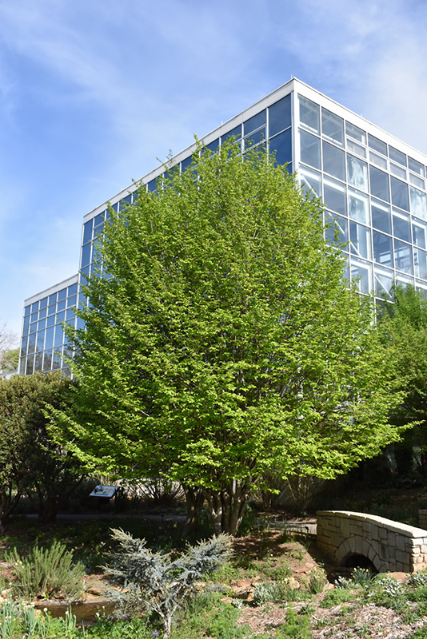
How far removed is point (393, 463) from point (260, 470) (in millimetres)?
11472

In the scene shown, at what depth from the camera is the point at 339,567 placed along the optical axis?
1060 centimetres

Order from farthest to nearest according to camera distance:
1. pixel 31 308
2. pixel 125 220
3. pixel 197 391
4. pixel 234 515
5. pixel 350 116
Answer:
1. pixel 31 308
2. pixel 350 116
3. pixel 125 220
4. pixel 234 515
5. pixel 197 391

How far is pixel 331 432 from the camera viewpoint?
11.0 meters

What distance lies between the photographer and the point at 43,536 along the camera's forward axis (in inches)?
526

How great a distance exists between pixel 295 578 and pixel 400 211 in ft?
59.6

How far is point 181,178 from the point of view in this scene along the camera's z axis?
13312mm

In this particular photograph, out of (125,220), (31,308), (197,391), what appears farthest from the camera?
(31,308)

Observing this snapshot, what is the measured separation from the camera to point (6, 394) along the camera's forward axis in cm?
1428

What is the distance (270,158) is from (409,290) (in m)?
9.35

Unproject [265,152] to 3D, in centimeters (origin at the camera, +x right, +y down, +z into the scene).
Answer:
(149, -485, 1416)

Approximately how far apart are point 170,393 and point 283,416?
2187 millimetres

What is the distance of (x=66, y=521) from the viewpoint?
1544 centimetres

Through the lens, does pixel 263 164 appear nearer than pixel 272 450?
No

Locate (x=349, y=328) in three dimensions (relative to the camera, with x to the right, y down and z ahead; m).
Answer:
(3.08, 0.21, 11.07)

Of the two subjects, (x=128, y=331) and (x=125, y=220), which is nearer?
(x=128, y=331)

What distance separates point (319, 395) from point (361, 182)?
14022 mm

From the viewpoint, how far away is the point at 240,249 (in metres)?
11.0

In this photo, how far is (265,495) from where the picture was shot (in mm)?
17266

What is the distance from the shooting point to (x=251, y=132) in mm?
21016

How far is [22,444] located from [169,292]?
23.0 ft

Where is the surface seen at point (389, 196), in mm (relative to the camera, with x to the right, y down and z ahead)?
(8127, -5683, 22672)

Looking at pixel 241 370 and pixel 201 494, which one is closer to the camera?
pixel 241 370
